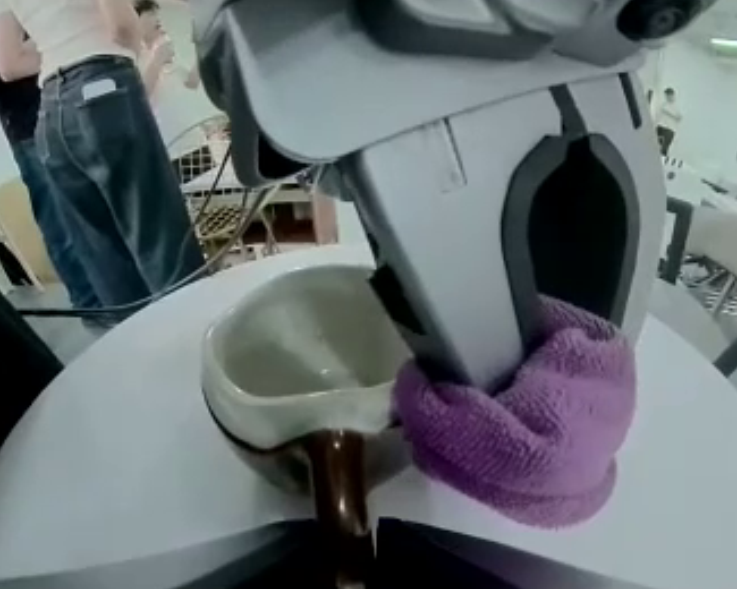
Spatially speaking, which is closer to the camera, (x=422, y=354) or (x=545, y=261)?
(x=422, y=354)

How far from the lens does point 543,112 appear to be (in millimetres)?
81

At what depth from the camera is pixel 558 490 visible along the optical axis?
0.076 meters

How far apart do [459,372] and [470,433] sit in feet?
0.058

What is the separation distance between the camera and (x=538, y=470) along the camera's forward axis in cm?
7.4

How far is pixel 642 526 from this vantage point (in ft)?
0.349

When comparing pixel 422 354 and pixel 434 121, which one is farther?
pixel 422 354

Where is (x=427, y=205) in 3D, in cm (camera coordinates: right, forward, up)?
(1.3, 7.7, 2.0)

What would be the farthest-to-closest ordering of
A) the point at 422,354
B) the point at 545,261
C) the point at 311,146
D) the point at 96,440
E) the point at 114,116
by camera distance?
the point at 114,116 > the point at 96,440 > the point at 545,261 > the point at 422,354 > the point at 311,146

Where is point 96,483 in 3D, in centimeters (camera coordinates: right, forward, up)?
(-14.7, 13.5, -9.6)

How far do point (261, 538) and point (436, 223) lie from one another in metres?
0.083

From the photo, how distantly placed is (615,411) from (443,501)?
8.7cm

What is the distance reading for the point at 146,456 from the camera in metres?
0.152

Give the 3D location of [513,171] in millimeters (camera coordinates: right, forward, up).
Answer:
(35, 80, 31)

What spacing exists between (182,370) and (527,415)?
0.213 m

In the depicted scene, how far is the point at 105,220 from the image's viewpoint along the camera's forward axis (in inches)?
30.40

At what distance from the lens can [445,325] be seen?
87mm

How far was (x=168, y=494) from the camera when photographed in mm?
134

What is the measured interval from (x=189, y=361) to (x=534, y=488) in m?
0.222

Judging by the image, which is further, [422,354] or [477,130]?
[422,354]

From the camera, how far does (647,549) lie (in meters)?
0.098

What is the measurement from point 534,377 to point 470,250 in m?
0.039

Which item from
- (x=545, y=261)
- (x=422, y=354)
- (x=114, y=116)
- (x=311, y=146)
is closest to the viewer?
(x=311, y=146)
